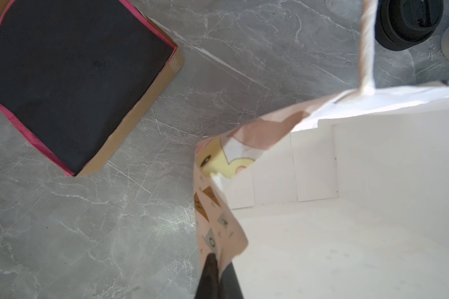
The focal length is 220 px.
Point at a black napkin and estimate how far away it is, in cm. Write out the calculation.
Pixel: (65, 60)
Edge pixels: (18, 118), (120, 2)
Size in pixels = sqrt((120 - 18)^2 + (118 - 2)^2) = 154 px
Physical size: about 19.3 cm
Distance = focal length * physical size / size in pixels = 220 * 19.3 / 154 = 27.6 cm
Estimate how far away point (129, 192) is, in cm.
33.0
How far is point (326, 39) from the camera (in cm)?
34.2
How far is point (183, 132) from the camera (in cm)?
33.2
